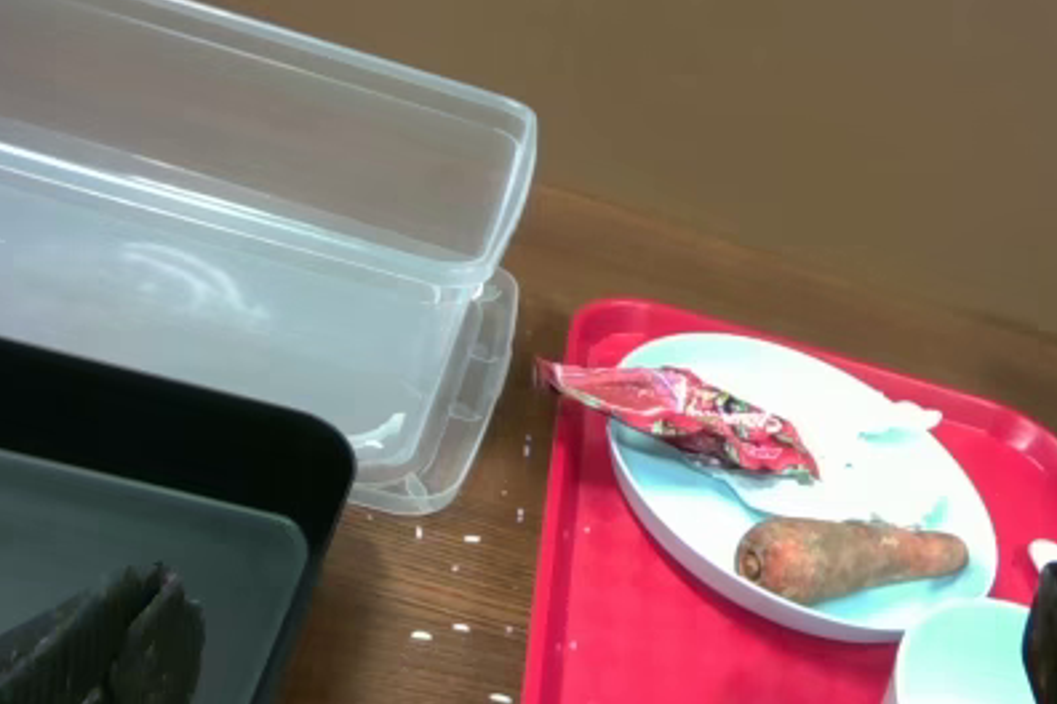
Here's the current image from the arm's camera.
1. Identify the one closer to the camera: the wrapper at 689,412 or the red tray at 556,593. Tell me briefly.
Looks like the red tray.
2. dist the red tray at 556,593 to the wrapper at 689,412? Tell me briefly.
Straight line: 10.0 cm.
